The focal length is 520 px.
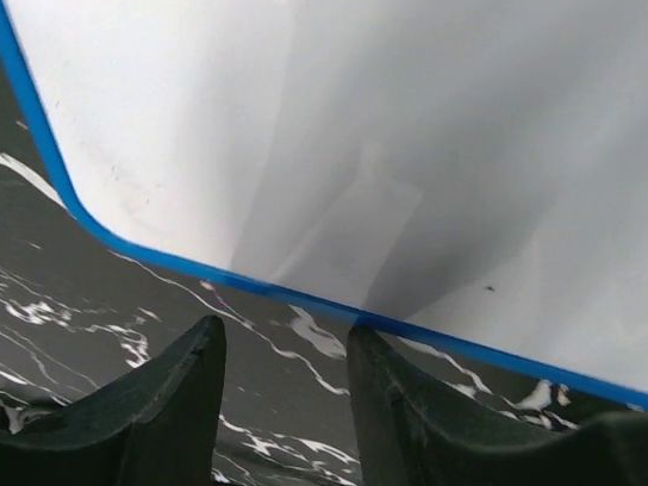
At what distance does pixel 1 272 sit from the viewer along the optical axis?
7.43 inches

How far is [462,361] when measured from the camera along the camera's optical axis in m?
0.144

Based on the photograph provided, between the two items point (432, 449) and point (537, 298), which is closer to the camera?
point (432, 449)

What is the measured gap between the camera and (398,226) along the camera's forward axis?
0.371 ft

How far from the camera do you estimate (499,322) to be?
0.127 meters

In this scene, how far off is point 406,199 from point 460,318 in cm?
4.0

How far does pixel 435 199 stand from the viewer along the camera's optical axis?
105 millimetres

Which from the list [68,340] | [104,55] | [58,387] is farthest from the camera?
[58,387]

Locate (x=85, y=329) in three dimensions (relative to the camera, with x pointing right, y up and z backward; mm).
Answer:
(-98, -35, -204)

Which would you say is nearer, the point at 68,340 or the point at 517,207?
the point at 517,207

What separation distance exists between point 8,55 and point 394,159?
0.087m

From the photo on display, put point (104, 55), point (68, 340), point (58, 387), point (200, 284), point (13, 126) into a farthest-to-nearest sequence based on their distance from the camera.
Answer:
point (58, 387)
point (68, 340)
point (200, 284)
point (13, 126)
point (104, 55)

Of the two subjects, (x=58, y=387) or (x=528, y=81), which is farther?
(x=58, y=387)

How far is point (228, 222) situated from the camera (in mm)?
129

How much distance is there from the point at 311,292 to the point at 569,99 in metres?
0.080

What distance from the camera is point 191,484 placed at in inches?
3.74

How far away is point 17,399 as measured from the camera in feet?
1.032

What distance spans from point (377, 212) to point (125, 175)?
2.52 inches

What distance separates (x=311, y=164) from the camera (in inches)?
4.22

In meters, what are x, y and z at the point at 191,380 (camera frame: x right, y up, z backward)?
(-0.025, -0.026, -0.095)

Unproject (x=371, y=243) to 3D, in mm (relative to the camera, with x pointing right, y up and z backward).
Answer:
(11, 0, -120)

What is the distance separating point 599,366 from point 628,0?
8.8 centimetres

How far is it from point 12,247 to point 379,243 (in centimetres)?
13.2
